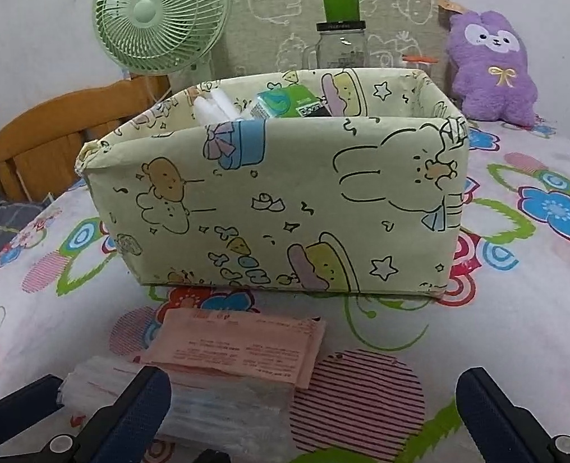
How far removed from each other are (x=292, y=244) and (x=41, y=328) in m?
0.199

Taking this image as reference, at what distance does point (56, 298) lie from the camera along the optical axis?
229mm

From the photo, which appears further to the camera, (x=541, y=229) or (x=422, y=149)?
(x=541, y=229)

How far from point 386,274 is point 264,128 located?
9.1 cm

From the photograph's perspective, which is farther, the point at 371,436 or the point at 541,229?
the point at 541,229

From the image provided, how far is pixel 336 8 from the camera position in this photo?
16.45 inches

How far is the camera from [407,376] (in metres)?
0.138

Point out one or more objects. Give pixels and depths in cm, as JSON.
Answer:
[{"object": "box", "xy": [281, 201], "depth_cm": 15.6}]

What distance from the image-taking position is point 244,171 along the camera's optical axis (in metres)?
0.150

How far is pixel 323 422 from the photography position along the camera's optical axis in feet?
0.418

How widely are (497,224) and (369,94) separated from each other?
0.139m

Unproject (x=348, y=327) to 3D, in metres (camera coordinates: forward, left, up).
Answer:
(0.168, -0.032, -0.048)

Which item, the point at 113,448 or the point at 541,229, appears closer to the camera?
the point at 113,448

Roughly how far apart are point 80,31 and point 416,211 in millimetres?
884

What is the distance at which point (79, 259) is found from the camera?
270 mm

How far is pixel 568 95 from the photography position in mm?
462

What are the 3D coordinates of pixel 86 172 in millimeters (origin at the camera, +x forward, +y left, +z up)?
(161, 106, 34)

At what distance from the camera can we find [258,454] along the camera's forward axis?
11.9cm
